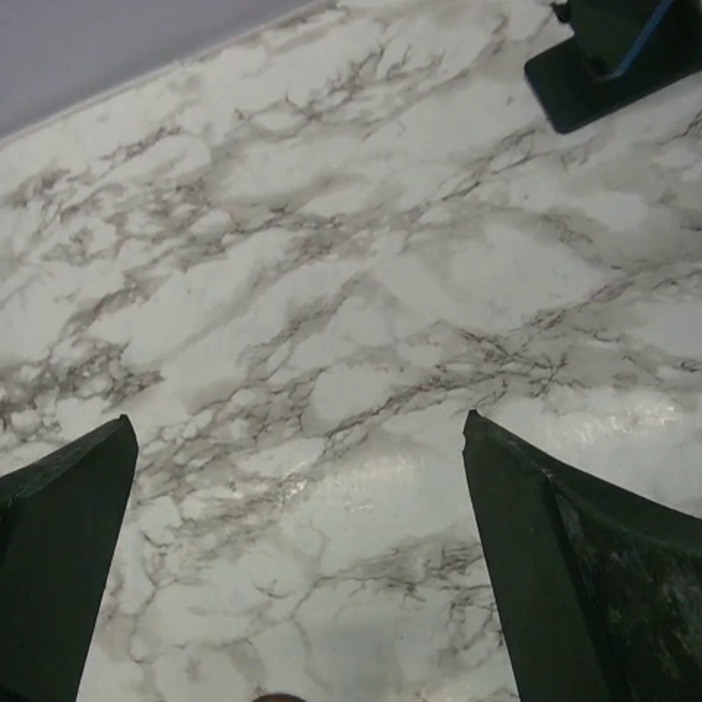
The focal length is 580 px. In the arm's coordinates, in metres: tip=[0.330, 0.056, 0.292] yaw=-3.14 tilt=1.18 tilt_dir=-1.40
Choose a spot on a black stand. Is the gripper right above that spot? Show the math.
Black stand: pixel (631, 47)
Spot straight below the gripper: (465, 481)
Offset right in the picture: about 0.132 m
Offset up in the picture: about 0.251 m
Picture right, in the arm's axes = (cos(yaw), sin(yaw)) = (cos(-3.14), sin(-3.14)) = (-1.000, -0.002)
Picture up, in the arm's axes = (-sin(yaw), cos(yaw)) = (0.002, -1.000)
Move = offset right * picture right + offset up * picture up = 0.132 * (-1.000, -0.002) + 0.251 * (0.002, -1.000) = (-0.131, -0.251) m
Goal = tip + move = (0.330, 0.056) + (-0.131, -0.251) = (0.199, -0.195) m
Length of the move = sqrt((-0.131)^2 + (-0.251)^2) = 0.283 m
Lined up (within 0.02 m)? 0.283 >= 0.02, so no
